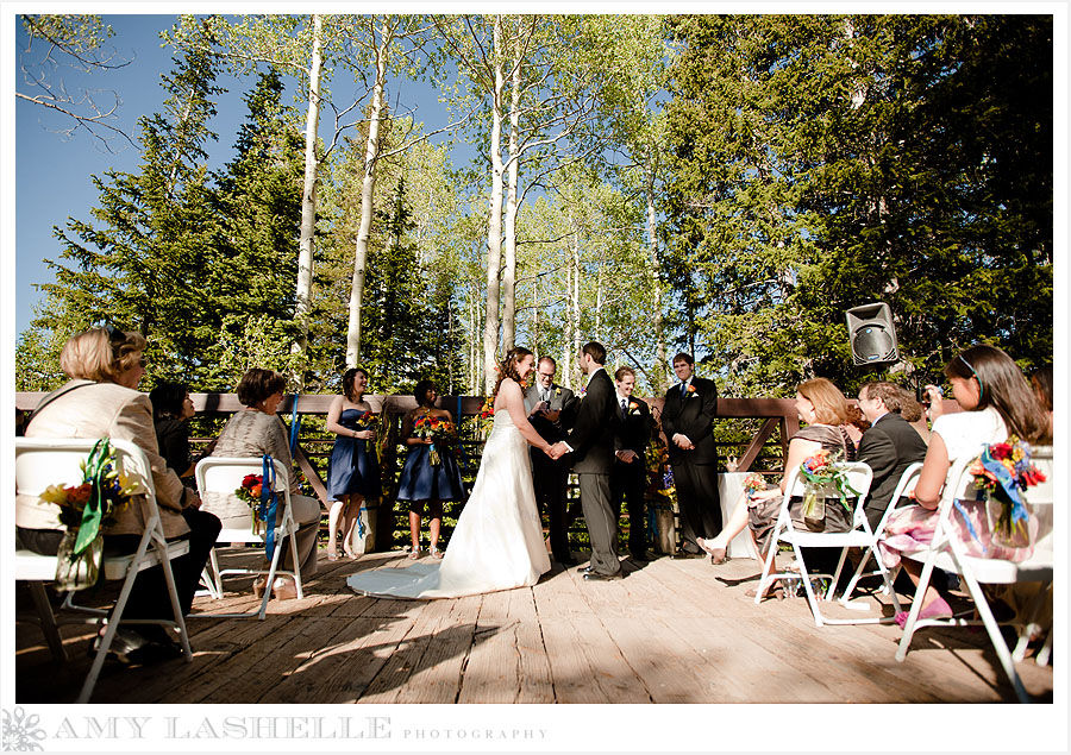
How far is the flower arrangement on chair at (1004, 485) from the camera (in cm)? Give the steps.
Edges: (991, 444), (1026, 547)
True span ~ 37.8 cm
Span in the image = sqrt((1026 - 991)**2 + (547 - 444)**2) = 109 px
Focal length ~ 560 px
Depth = focal length * true span / span in the image = 560 * 37.8 / 109 = 194.2 cm
